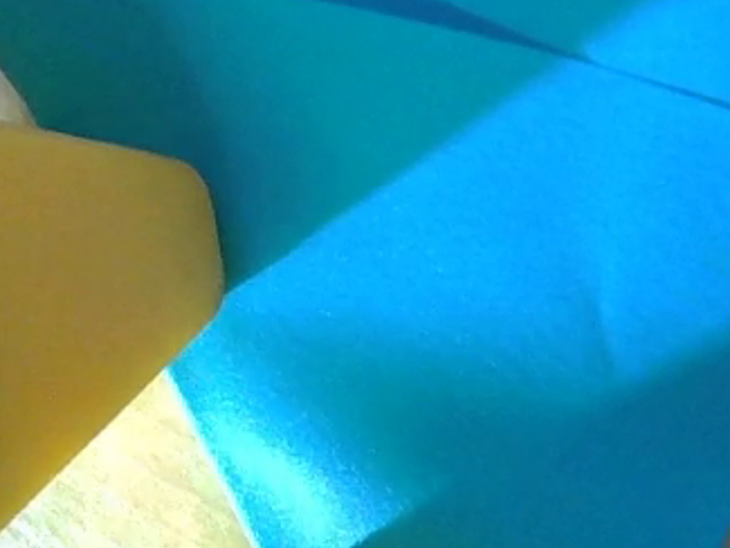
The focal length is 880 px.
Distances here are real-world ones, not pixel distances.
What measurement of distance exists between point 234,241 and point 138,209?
0.046 feet

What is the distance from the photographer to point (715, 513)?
0.070m

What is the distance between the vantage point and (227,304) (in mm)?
88

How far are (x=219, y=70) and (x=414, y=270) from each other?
1.05 inches

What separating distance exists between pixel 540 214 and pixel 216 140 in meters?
0.032

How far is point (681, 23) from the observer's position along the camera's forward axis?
0.063 metres

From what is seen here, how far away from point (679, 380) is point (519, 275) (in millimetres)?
15

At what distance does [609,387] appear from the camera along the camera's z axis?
7.2cm

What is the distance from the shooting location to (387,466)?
84 mm

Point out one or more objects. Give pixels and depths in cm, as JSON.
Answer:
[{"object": "paper", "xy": [564, 317], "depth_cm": 7.2}]

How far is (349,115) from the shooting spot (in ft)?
0.252

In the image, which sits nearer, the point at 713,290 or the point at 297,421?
the point at 713,290

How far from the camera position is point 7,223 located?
0.061 metres

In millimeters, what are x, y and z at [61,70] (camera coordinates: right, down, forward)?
(-32, -22, 90)

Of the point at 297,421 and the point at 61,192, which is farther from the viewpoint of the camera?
the point at 297,421

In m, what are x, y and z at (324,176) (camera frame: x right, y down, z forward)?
(-0.004, -0.009, 0.080)

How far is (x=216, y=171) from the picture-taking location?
85 mm

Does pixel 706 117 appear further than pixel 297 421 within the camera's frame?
No
